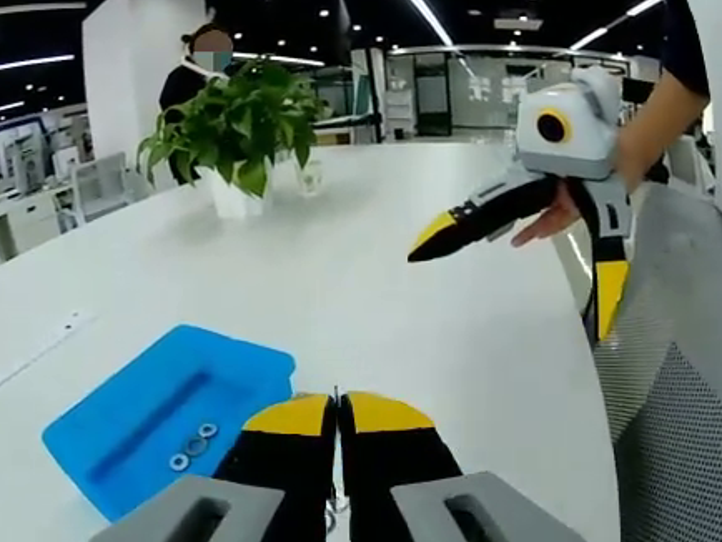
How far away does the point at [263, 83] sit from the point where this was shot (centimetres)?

61.8 cm or so.

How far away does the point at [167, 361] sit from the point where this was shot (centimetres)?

25.7 cm or so.

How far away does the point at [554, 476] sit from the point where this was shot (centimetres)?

17.7 cm or so.

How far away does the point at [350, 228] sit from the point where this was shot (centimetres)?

61.9 cm or so.

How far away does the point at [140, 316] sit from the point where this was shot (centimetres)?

37.8 cm or so.

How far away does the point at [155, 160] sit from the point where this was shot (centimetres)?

55.7 cm or so.

